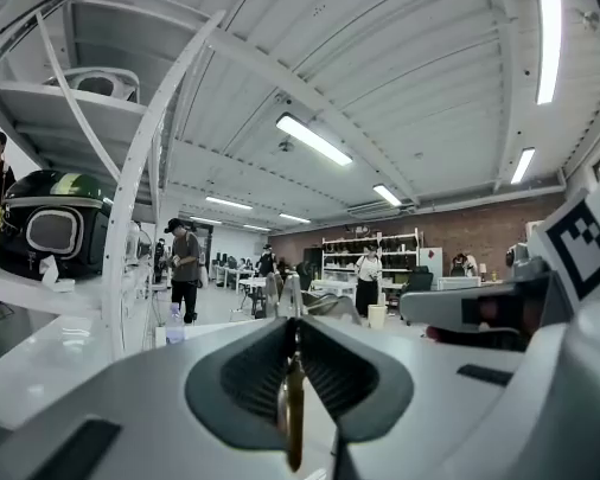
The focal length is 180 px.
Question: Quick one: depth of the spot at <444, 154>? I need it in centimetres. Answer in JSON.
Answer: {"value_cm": 226.0}

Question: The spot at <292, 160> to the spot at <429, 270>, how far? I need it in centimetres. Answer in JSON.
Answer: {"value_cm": 374.9}

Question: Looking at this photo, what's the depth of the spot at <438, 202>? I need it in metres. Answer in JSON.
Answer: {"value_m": 3.805}

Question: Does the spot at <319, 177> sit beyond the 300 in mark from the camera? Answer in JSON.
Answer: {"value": false}

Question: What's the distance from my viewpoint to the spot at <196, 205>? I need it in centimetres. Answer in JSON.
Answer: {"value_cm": 430.5}

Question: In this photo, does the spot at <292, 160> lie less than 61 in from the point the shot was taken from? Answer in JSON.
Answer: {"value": false}

